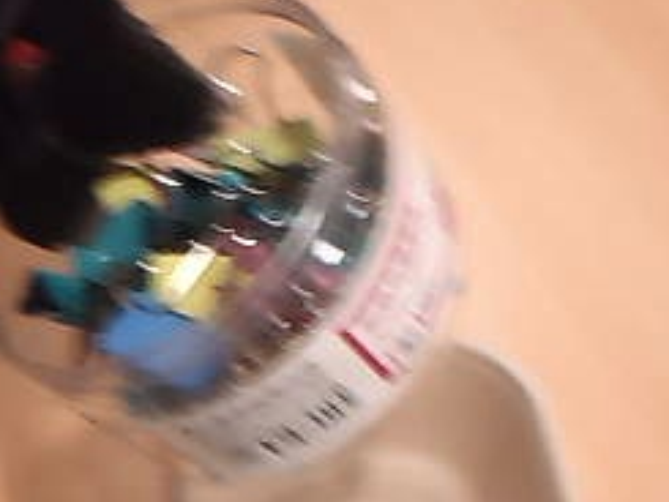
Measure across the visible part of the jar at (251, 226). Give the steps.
Actual size ~ 9.9 cm
Endpoints: (121, 418), (360, 66)
Size in pixels = sqrt((360 - 121)**2 + (418 - 66)**2) = 425 px
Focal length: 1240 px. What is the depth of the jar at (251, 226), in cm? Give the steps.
Depth = focal length * actual size / size in pixels = 1240 * 9.9 / 425 = 28.9 cm
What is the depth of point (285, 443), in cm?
28.9
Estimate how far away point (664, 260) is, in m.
0.467
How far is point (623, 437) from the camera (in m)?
0.423
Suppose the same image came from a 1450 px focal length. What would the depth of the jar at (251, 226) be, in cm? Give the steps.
Depth = focal length * actual size / size in pixels = 1450 * 9.9 / 425 = 33.8 cm
